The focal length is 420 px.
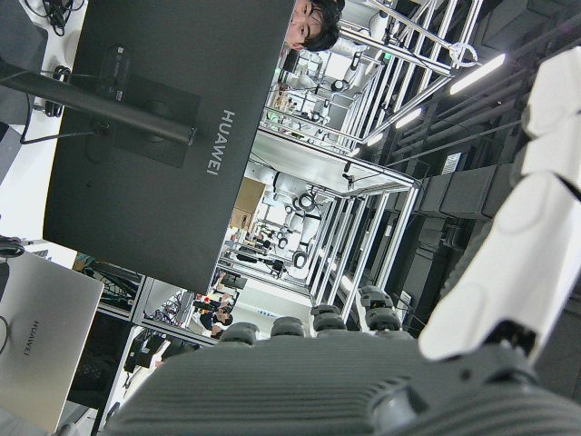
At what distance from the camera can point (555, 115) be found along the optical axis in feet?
0.56

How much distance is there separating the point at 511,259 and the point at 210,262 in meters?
0.63

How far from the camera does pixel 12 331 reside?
835 millimetres

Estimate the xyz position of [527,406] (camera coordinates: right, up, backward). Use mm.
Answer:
(65, -51, -114)

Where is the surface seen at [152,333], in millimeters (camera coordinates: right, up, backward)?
(-777, -627, -2341)

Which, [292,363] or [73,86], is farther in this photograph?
[73,86]

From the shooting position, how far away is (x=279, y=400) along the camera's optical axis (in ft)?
0.47

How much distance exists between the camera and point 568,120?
6.41 inches

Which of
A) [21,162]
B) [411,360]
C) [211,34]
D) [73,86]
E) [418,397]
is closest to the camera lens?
[418,397]

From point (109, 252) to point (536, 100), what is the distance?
711 millimetres

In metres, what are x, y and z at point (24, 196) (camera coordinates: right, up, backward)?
(-0.529, 0.049, -0.832)

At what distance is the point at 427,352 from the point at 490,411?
36 millimetres

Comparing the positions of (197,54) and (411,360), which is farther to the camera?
(197,54)

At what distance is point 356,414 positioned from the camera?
0.13 meters

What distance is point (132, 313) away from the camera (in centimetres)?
209.7

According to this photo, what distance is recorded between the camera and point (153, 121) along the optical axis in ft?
2.00

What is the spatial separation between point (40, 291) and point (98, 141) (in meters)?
0.35

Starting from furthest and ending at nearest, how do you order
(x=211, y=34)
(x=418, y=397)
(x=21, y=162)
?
(x=21, y=162)
(x=211, y=34)
(x=418, y=397)

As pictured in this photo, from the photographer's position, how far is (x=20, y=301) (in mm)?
835

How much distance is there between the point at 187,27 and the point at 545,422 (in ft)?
2.26

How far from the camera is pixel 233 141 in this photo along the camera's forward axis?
68.4cm

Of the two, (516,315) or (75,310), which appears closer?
(516,315)

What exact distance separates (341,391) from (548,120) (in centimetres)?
13.6
